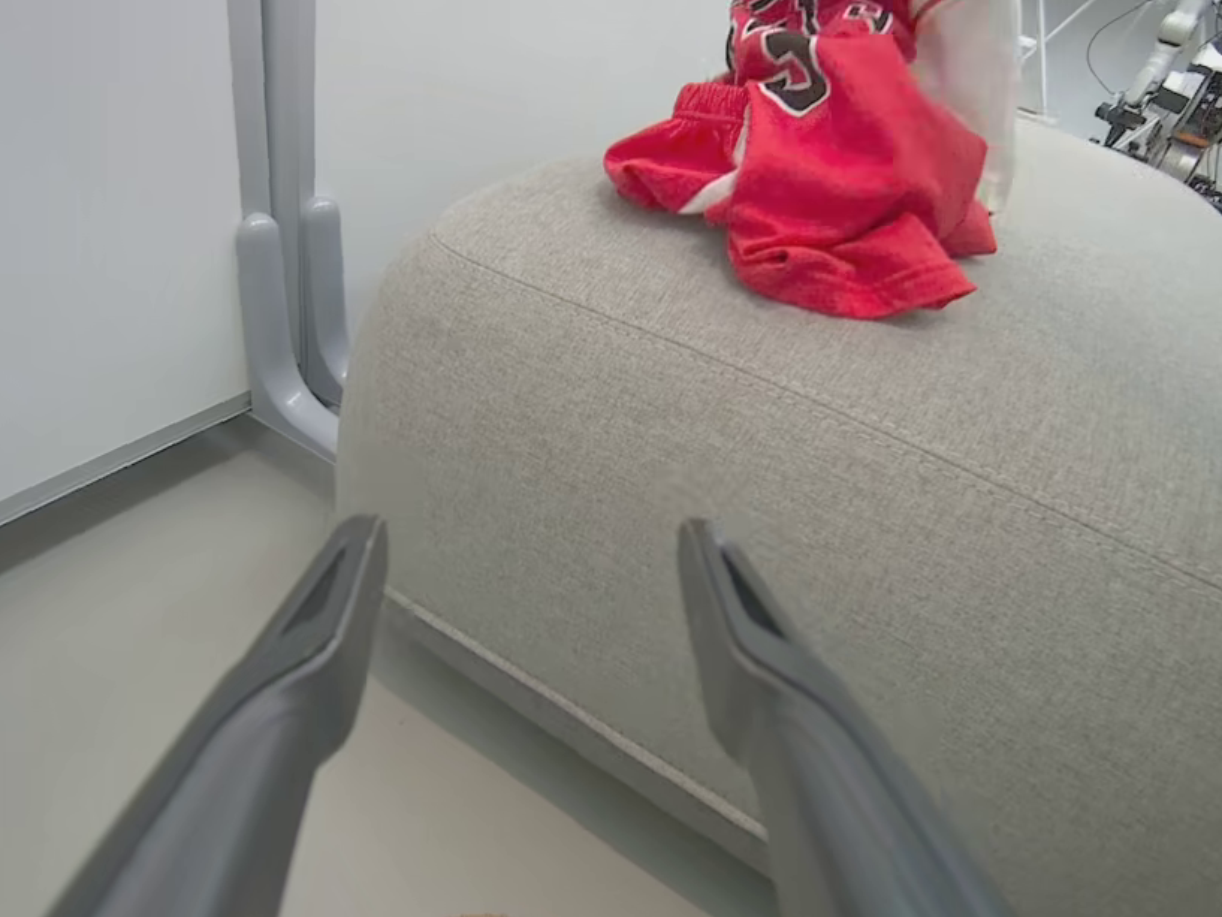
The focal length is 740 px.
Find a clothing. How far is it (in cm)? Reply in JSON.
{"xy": [839, 196], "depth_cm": 31.5}
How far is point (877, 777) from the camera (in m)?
0.073
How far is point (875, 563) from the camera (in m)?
0.279
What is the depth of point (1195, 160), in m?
2.259
